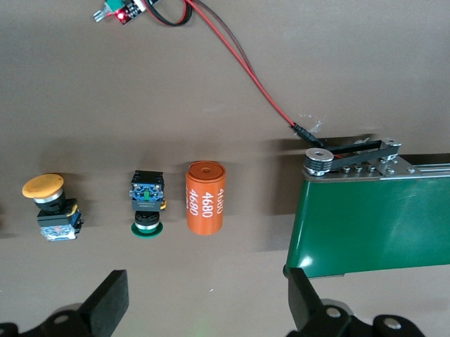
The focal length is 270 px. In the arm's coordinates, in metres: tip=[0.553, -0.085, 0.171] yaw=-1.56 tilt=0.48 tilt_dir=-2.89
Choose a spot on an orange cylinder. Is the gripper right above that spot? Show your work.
Orange cylinder: at (205, 175)
Where the gripper would land: (198, 145)
Gap right in the picture ≈ 0.005 m
Gap up in the picture ≈ -0.021 m
Picture right, in the arm's axes = (cos(yaw), sin(yaw)) = (cos(-1.56), sin(-1.56)) = (0.011, -1.000)
Picture up, in the arm's axes = (-sin(yaw), cos(yaw)) = (1.000, 0.011)
Move = gap right × picture right + gap up × picture up = 0.005 × (0.011, -1.000) + (-0.021) × (1.000, 0.011) = (-0.021, -0.005) m
Goal = tip + move = (0.553, -0.085) + (-0.021, -0.005) = (0.532, -0.090) m
Length of the move = √((-0.021)² + (-0.005)²) = 0.022 m
Lined up (within 0.02 m)? 0.022 ≥ 0.02, so no
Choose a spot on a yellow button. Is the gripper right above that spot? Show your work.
Yellow button: at (43, 186)
Where the gripper would land: (198, 145)
Gap right in the picture ≈ -0.169 m
Gap up in the picture ≈ -0.023 m
Picture right, in the arm's axes = (cos(yaw), sin(yaw)) = (cos(-1.56), sin(-1.56)) = (0.011, -1.000)
Picture up, in the arm's axes = (-sin(yaw), cos(yaw)) = (1.000, 0.011)
Move = gap right × picture right + gap up × picture up = -0.169 × (0.011, -1.000) + (-0.023) × (1.000, 0.011) = (-0.025, 0.169) m
Goal = tip + move = (0.553, -0.085) + (-0.025, 0.169) = (0.528, 0.084) m
Length of the move = √((-0.025)² + 0.169²) = 0.171 m
Lined up (within 0.02 m)? 0.171 ≥ 0.02, so no
